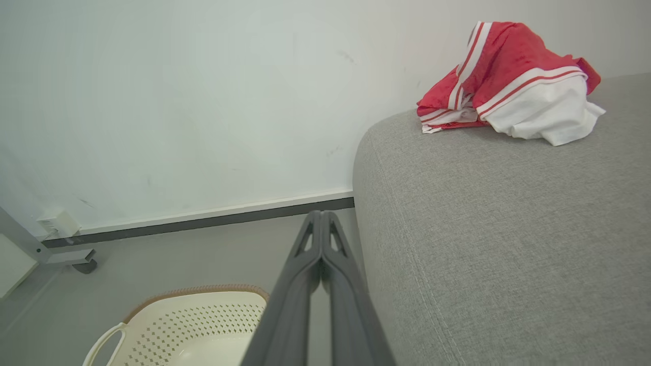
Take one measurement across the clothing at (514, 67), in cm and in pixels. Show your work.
Physical size ≈ 12.2 cm
Edges: (508, 135), (519, 23)
Size in the image = sqrt((519 - 508)^2 + (135 - 23)^2) = 113 px
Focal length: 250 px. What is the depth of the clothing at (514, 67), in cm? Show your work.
Distance from the camera = focal length * physical size / size in the image = 250 * 12.2 / 113 = 27.0 cm
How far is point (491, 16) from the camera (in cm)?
49.2
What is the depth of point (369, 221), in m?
0.347
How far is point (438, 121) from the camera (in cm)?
36.3
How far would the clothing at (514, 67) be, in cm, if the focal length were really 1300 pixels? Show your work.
Distance from the camera = focal length * physical size / size in the image = 1300 * 12.2 / 113 = 140.4 cm
